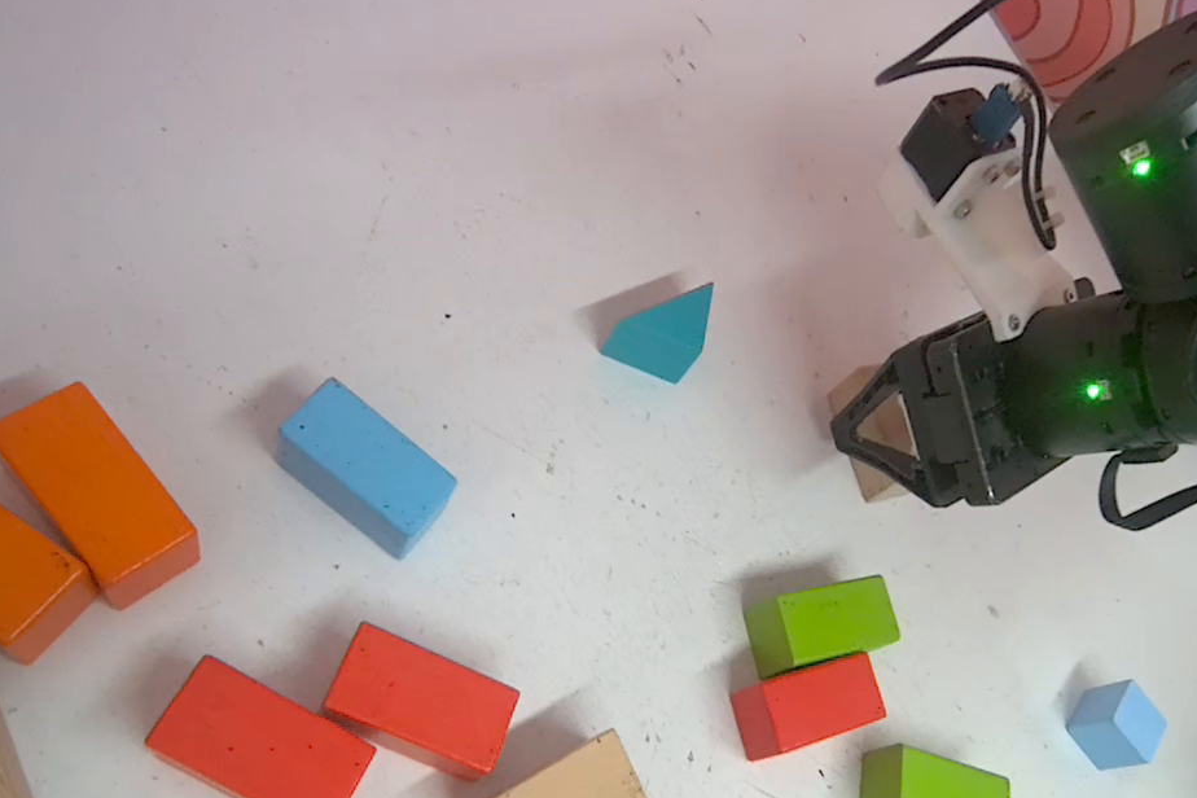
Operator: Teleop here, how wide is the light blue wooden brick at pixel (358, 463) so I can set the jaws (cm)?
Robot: Best guess: 3.6 cm.
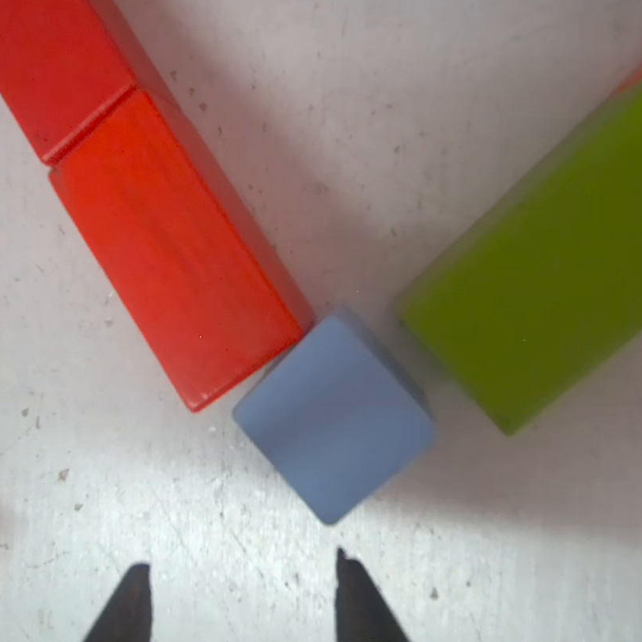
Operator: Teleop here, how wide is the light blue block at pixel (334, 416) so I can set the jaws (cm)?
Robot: Best guess: 3.2 cm.
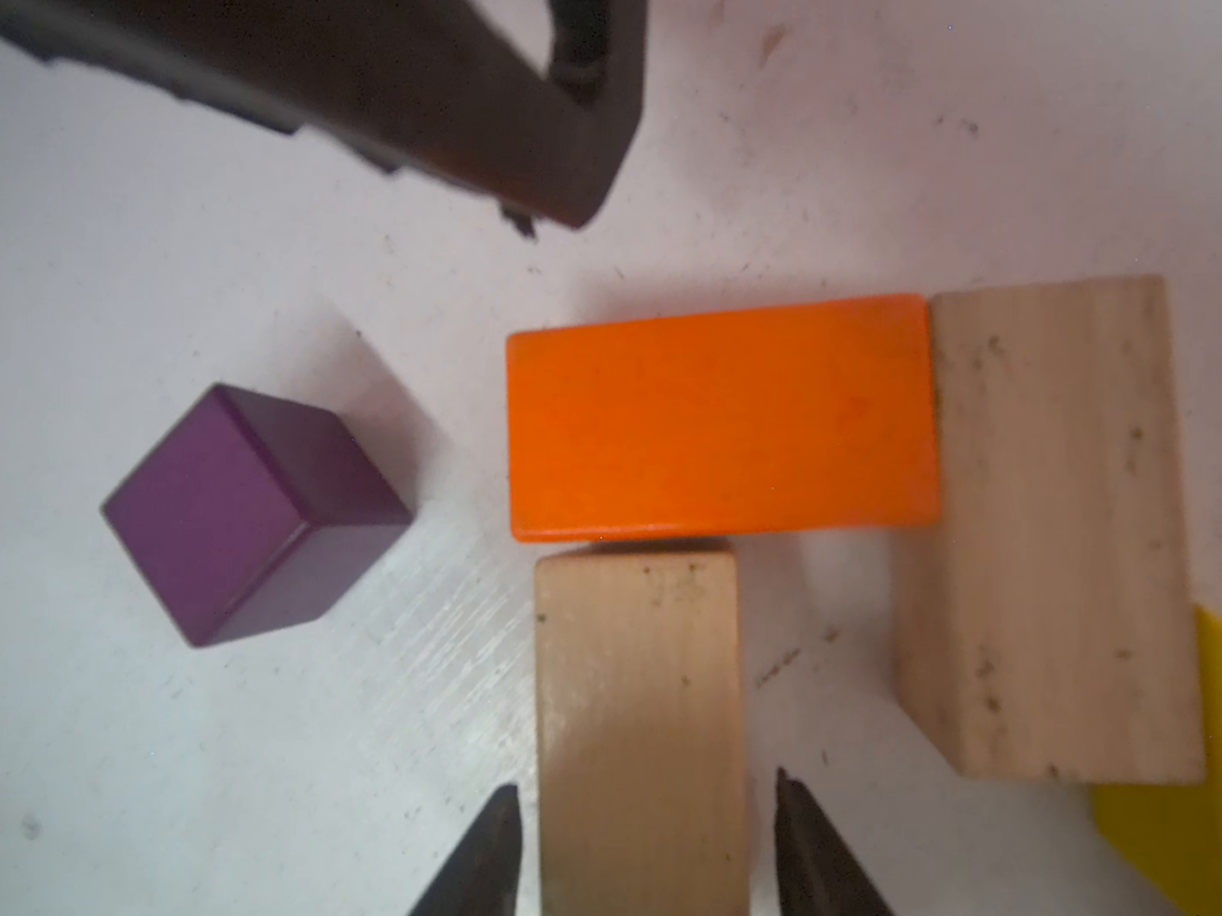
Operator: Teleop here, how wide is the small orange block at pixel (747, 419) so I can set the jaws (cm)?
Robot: Best guess: 2.9 cm.
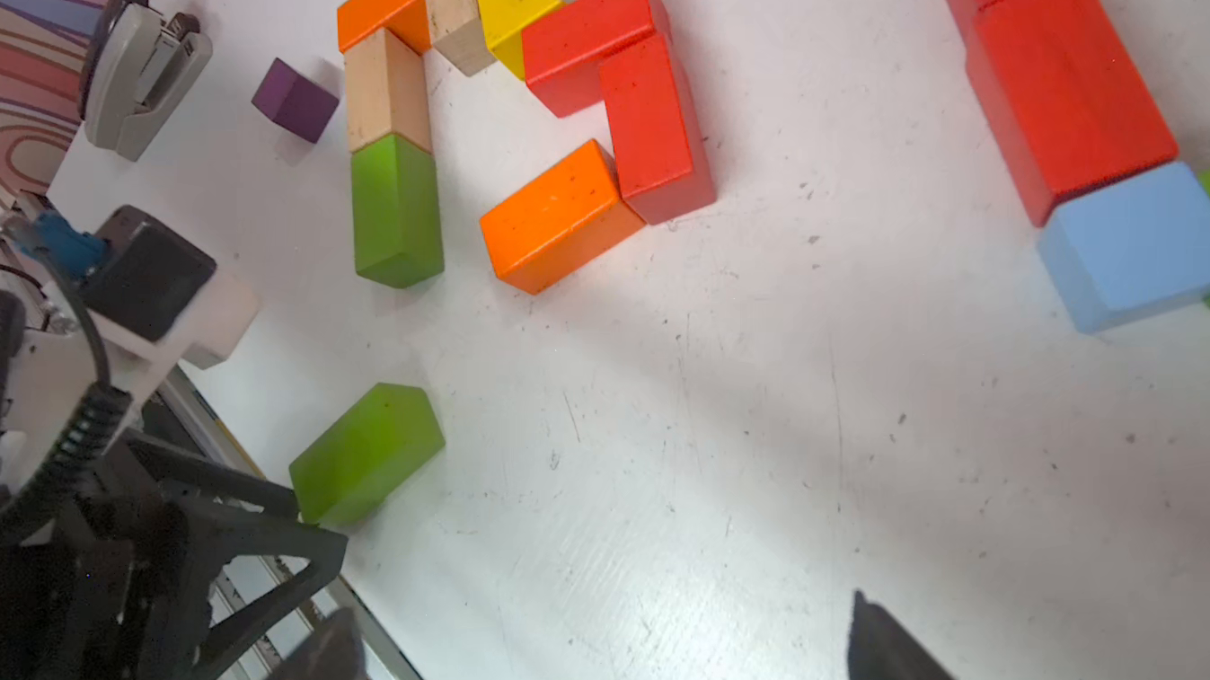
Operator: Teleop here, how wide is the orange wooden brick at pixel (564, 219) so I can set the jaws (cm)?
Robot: Best guess: 3.8 cm.
